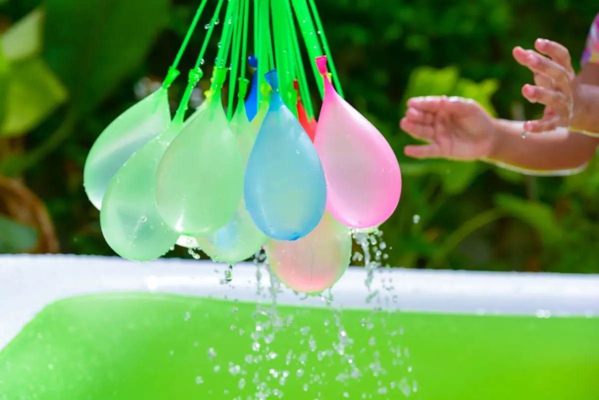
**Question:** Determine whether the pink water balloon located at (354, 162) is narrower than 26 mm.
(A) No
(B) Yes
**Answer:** (A)

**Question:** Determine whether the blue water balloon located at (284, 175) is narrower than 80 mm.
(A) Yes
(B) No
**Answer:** (A)

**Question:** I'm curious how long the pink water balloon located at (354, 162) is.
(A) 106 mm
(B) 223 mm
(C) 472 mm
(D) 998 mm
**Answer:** (A)

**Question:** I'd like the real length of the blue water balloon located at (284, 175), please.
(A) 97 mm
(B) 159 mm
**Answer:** (A)

